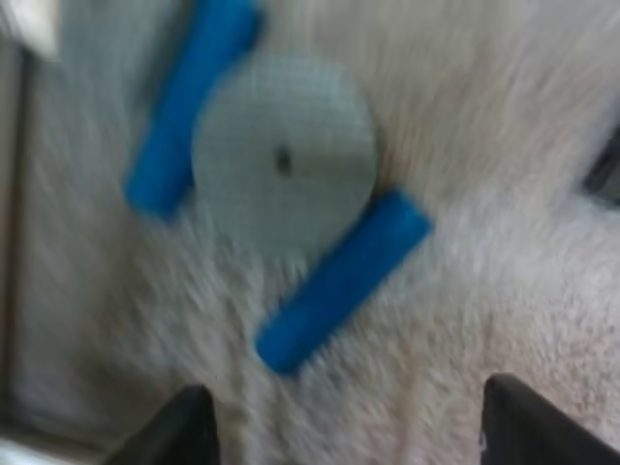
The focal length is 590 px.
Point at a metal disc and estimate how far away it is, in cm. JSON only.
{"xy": [285, 145], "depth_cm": 15.2}
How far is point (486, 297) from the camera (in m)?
0.181
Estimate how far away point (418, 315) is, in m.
0.185
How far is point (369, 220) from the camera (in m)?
0.166
